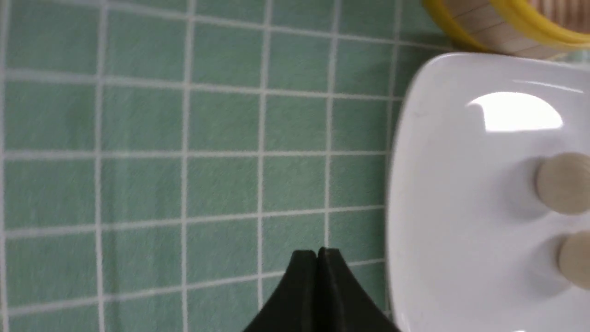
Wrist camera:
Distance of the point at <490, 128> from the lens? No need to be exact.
~33 cm
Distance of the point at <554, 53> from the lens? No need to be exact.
~31 cm
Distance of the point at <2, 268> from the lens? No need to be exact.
~23 cm
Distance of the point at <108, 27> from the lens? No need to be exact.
~24 cm
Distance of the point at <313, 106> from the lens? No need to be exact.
~29 cm
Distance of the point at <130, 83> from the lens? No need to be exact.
~25 cm
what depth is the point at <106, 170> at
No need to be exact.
~25 cm
